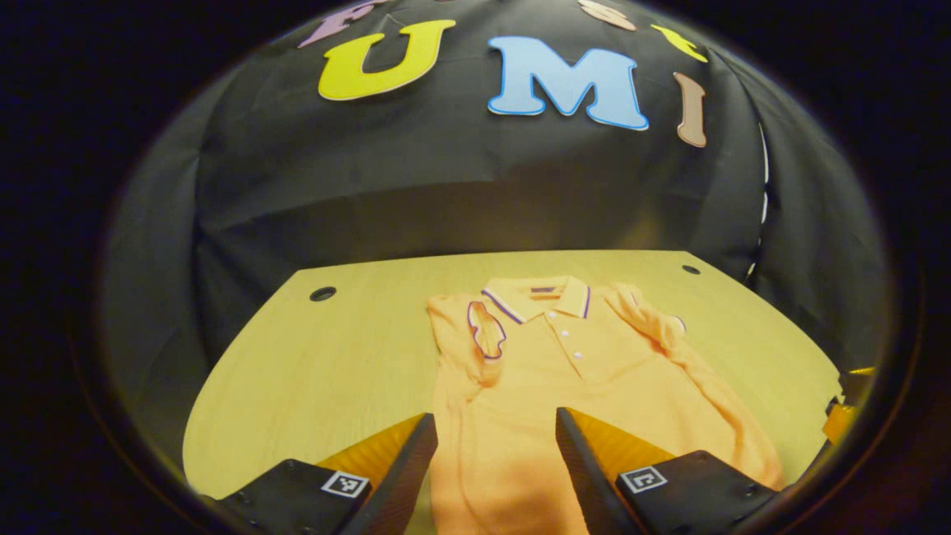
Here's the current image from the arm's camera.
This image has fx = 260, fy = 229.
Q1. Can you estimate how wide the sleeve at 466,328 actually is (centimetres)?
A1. Around 9 centimetres, I'd say.

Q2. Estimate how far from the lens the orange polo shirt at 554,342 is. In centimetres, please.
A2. Estimated at 34 centimetres.

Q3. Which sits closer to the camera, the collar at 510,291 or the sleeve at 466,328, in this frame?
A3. That would be the sleeve.

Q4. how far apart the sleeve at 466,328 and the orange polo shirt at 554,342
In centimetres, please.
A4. About 12 centimetres, straight-line.

